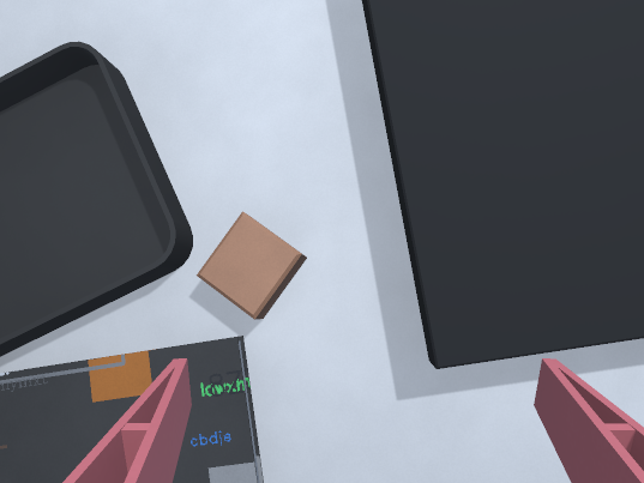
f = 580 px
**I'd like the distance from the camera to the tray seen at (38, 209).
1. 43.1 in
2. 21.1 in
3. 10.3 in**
3

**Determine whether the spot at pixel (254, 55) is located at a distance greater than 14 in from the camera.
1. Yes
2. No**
2

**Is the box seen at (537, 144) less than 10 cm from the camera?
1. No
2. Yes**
1

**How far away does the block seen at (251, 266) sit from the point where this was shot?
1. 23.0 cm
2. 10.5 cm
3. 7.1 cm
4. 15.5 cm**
1

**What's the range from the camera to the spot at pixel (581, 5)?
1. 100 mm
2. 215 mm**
2

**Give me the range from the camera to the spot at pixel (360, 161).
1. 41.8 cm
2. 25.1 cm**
2

